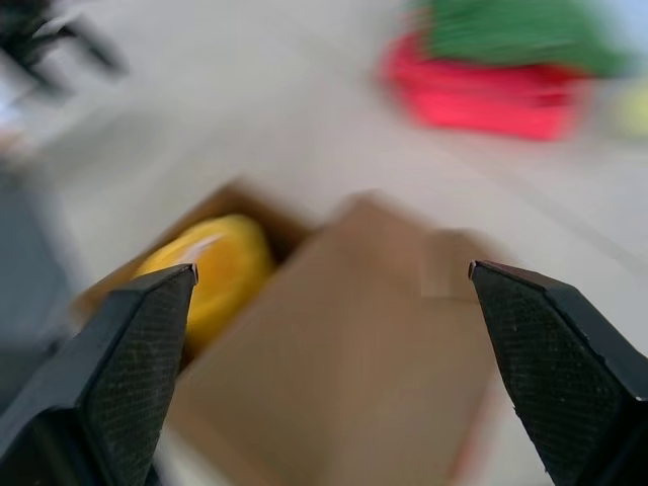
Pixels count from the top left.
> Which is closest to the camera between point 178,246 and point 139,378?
point 139,378
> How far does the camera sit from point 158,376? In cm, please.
7.7
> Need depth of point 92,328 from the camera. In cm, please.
6.6
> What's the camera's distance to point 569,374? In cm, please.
6.5
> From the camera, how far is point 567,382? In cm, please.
6.5
